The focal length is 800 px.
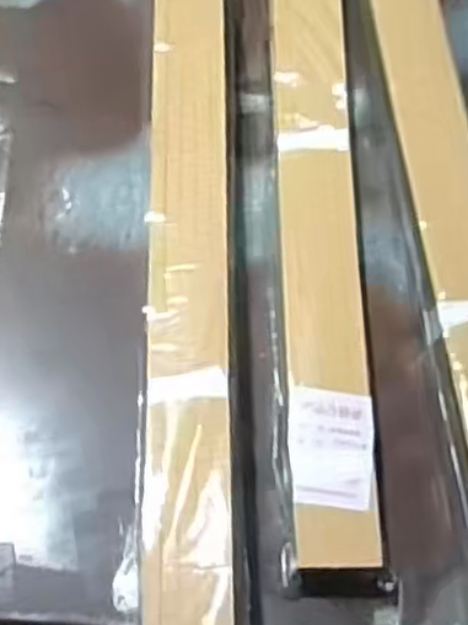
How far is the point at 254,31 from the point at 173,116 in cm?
20.7

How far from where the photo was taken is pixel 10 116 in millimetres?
895

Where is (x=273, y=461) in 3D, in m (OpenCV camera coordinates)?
(0.037, 0.142, 0.750)

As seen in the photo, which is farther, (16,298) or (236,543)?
(16,298)

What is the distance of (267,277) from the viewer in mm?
843

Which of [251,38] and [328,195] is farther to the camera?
[251,38]

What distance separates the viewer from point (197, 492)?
2.140ft

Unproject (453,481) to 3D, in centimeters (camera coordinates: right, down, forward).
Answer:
(20.2, 15.6, 73.5)

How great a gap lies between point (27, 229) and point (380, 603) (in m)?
0.51

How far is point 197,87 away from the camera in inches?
33.49

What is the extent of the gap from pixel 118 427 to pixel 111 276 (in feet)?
0.53

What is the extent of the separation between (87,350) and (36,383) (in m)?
0.06

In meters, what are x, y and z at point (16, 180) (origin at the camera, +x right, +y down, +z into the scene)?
(-0.231, -0.137, 0.870)

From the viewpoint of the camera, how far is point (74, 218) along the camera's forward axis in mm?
865

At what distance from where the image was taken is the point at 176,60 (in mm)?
861

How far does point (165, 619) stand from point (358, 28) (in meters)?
0.66

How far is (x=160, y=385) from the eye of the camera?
0.70 metres

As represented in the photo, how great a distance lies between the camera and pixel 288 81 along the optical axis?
878 millimetres

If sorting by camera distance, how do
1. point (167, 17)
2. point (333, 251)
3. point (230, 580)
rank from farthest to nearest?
1. point (167, 17)
2. point (333, 251)
3. point (230, 580)

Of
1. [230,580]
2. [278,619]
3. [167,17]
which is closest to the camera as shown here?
[230,580]

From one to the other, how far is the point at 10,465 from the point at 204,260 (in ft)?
0.87

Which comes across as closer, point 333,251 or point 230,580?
point 230,580

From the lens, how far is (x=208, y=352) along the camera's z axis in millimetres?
707
